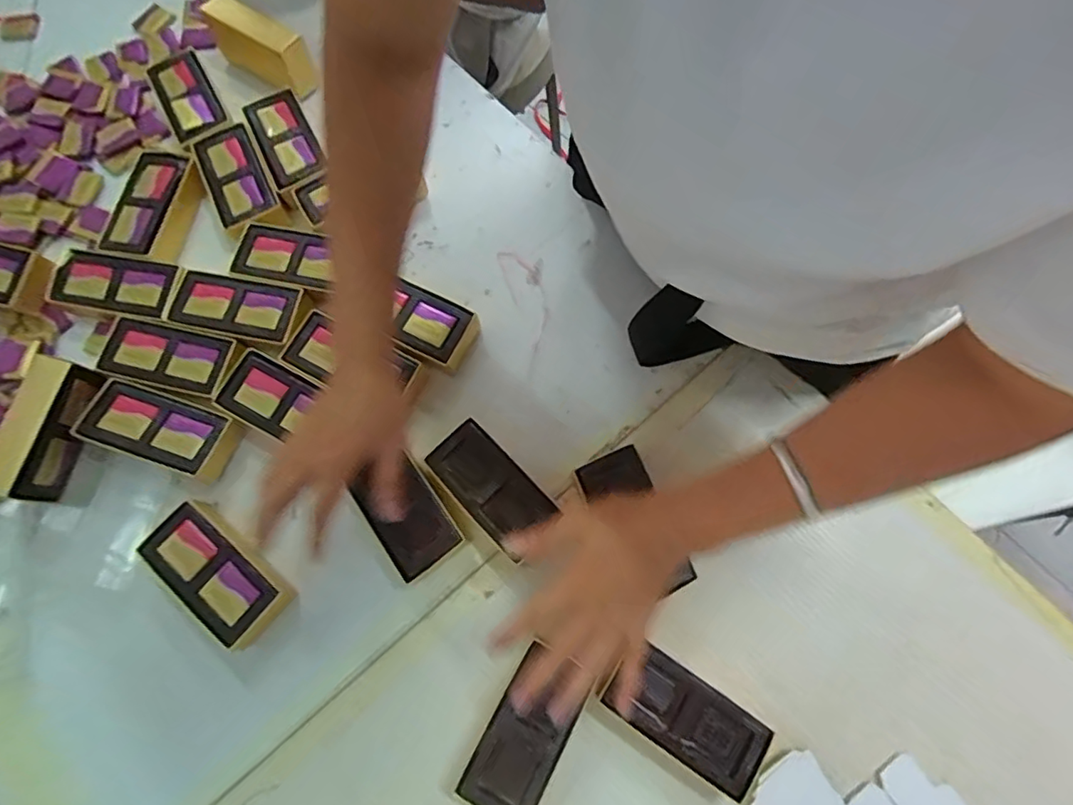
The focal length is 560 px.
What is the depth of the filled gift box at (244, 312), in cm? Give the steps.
Opposite edges: (175, 294), (298, 320)
Real size: about 11.5 cm
Size in pixels = sqrt((298 - 175)^2 + (320 - 294)^2) = 126 px
Depth = focal length * real size / size in pixels = 560 * 11.5 / 126 = 51.1 cm
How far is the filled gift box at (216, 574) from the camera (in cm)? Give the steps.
Opposite edges: (162, 522), (266, 626)
Real size: about 11.7 cm
Size in pixels = sqrt((266 - 162)^2 + (626 - 522)^2) = 147 px
Depth = focal length * real size / size in pixels = 560 * 11.7 / 147 = 44.6 cm
